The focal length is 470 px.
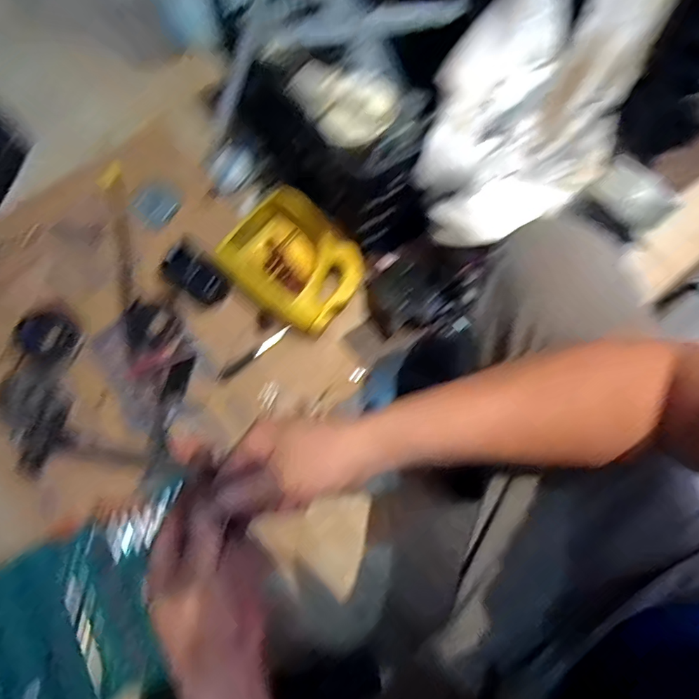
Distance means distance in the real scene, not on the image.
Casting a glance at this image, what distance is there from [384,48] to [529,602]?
781mm

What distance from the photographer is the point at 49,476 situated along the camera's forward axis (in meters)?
0.763

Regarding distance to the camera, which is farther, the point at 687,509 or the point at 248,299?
the point at 248,299

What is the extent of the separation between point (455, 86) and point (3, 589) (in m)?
1.033

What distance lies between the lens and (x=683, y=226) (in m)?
1.017

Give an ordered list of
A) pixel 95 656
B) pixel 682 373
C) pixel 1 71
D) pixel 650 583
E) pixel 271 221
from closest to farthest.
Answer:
pixel 682 373, pixel 650 583, pixel 95 656, pixel 271 221, pixel 1 71

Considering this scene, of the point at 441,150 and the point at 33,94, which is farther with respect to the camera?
the point at 33,94

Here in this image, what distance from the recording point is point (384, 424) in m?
0.351

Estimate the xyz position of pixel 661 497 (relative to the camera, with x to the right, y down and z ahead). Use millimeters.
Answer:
(275, 130, 411)

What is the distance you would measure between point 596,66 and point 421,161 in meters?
0.357

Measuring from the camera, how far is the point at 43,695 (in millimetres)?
648

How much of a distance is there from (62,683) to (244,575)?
0.529m

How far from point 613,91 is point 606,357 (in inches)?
28.25

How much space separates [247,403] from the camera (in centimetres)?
79.5

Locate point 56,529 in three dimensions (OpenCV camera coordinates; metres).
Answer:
(-0.463, 0.284, 0.736)

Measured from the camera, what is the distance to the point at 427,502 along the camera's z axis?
75.8 centimetres

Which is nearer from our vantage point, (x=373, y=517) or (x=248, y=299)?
(x=373, y=517)

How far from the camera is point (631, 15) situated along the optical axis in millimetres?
694

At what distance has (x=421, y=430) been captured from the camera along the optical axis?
34.4cm

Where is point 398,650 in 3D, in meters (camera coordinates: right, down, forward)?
(0.070, 0.427, 0.660)

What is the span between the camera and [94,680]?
65.2 cm

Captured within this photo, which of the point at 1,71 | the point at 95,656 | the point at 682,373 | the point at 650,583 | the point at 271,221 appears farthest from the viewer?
the point at 1,71

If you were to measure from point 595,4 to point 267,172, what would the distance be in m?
0.611
